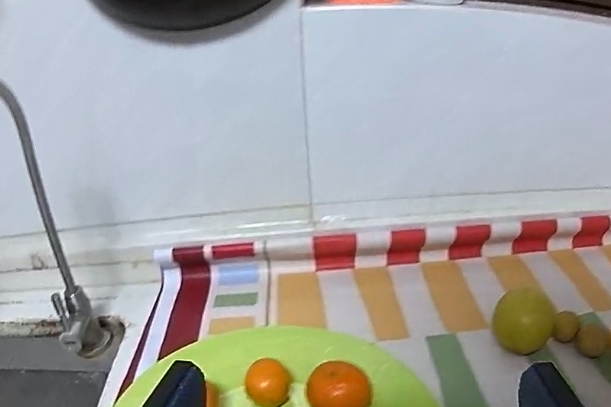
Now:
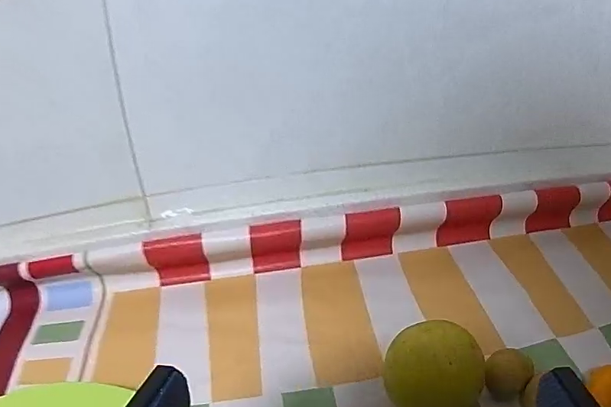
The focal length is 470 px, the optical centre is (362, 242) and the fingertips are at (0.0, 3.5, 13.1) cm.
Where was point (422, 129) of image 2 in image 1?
[508, 171]
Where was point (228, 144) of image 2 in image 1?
[378, 173]
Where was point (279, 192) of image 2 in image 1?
[409, 208]
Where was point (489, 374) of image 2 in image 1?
[555, 326]
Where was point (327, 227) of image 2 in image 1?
[442, 235]
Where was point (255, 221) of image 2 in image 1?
[393, 228]
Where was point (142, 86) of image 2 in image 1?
[323, 126]
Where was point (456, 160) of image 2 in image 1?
[528, 194]
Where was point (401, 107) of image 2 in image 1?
[495, 155]
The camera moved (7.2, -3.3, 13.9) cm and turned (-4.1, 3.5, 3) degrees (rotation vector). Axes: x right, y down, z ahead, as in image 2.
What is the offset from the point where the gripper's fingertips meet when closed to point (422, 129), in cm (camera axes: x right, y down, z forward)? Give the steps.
Match in image 1: (508, 171)
Lens distortion: too large to triangulate
Depth by eye ≈ 31.8 cm
Right of the camera ≈ 4.2 cm
Down from the camera ≈ -7.9 cm
Offset = (right, down, depth) - fingertips = (4.2, -7.9, 31.8) - (0.0, 3.5, 13.1) = (4.2, -11.4, 18.7) cm
Would closing now pinch that exact spot? no
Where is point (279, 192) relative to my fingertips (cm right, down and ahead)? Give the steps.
Match in image 1: (409, 208)
Lens distortion: small
Corrected for the turn = (409, 208) rotated by (4.1, -3.5, -3) degrees = (378, 172)
Shift in x = 378 - 279 = 99 px
Pixels from centre = 378 - 362 = 16 px
Depth = (focal length · move right - pixels from centre · move ahead) / shift = (470 · 7.2 - 16 · 13.9) / 99 = (3384 - 222.4) / 99 = 3161.6 / 99 = 31.9 cm
Right of the camera = (x - centre x) · depth / focal length = (279 - 362) · 31.9 / 470 = -5.6 cm
Down from the camera = (y - centre y) · depth / focal length = (192 - 242) · 31.9 / 470 = -3.4 cm
Offset = (right, down, depth) - fingertips = (-5.6, -3.4, 31.9) - (0.0, 3.5, 13.1) = (-5.6, -6.9, 18.8) cm
Would closing now pinch that exact spot? no
